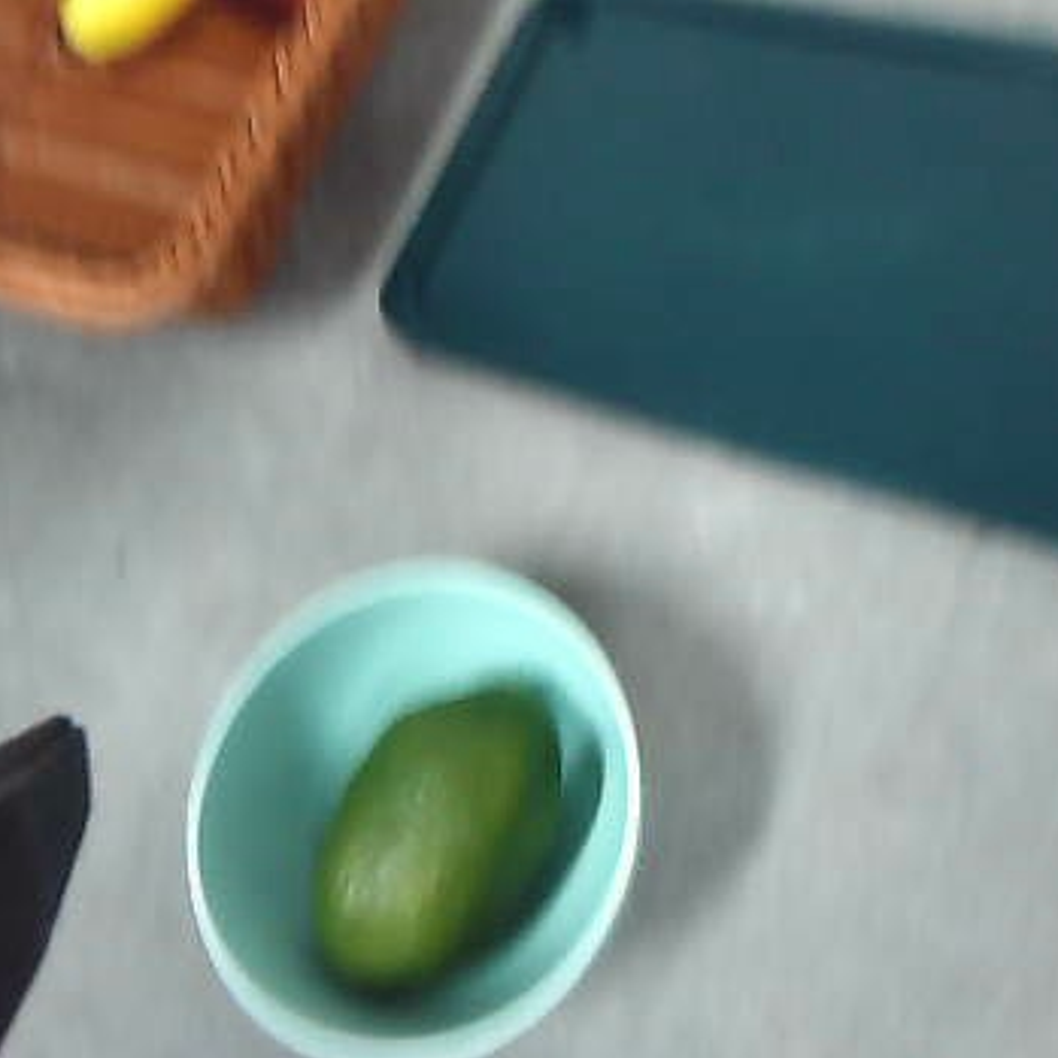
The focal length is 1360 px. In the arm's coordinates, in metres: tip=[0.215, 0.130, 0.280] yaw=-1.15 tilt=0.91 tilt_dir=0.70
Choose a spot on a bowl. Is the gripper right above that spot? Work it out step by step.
Bowl: pixel (250, 871)
Spot straight below the gripper: (933, 1014)
Error right in the image ≈ -0.166 m
Error up in the image ≈ 0.034 m
Image right, in the arm's axes = (cos(yaw), sin(yaw)) = (cos(-1.15), sin(-1.15)) = (0.408, -0.913)
Image up, in the arm's axes = (-sin(yaw), cos(yaw)) = (0.913, 0.408)
Move = error right · image right + error up · image up = -0.166 · (0.408, -0.913) + 0.034 · (0.913, 0.408) = (-0.037, 0.165) m
Goal = tip + move = (0.215, 0.130) + (-0.037, 0.165) = (0.178, 0.295) m
Distance to move = √((-0.037)² + 0.165²) = 0.169 m
Lined up (within 0.02 m)? 0.169 ≥ 0.02, so no
